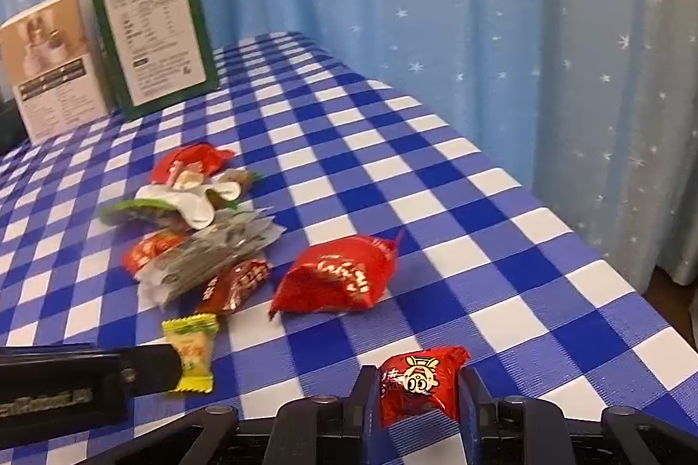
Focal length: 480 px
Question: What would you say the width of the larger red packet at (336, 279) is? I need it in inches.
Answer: 1.3 inches.

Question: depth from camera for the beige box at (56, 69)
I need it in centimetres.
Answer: 45.7 centimetres.

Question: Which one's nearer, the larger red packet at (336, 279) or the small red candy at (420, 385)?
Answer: The small red candy.

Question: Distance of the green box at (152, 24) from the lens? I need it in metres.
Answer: 0.431 metres.

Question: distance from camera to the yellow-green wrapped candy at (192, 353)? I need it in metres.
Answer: 0.206 metres.

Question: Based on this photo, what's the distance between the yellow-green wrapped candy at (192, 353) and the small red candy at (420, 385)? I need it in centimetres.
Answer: 12.9 centimetres.

